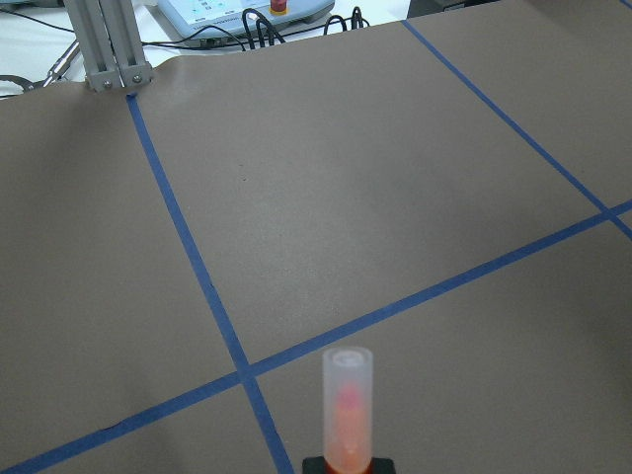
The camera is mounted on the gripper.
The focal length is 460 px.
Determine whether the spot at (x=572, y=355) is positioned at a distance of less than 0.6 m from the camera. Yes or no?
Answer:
Yes
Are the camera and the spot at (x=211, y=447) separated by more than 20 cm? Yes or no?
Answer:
Yes
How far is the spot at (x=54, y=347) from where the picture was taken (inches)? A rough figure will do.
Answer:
14 in
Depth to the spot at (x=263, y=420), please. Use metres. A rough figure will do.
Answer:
0.32 m
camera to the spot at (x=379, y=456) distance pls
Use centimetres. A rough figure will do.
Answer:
32 cm
